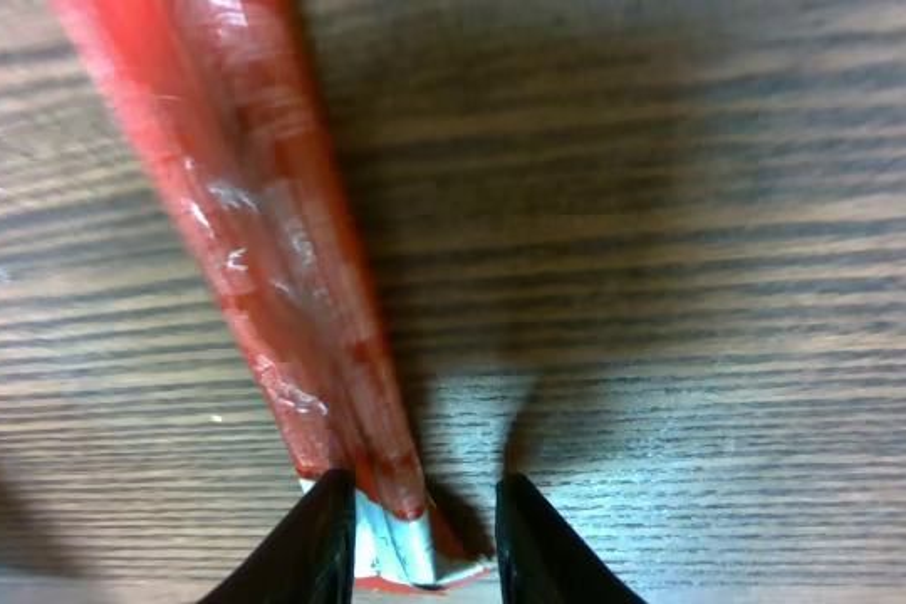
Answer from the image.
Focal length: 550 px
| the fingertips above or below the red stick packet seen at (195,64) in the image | below |
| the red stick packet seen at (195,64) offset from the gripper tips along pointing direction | 0.8 cm |
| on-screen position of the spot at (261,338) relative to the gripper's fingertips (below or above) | above |
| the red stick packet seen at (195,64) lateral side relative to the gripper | left |
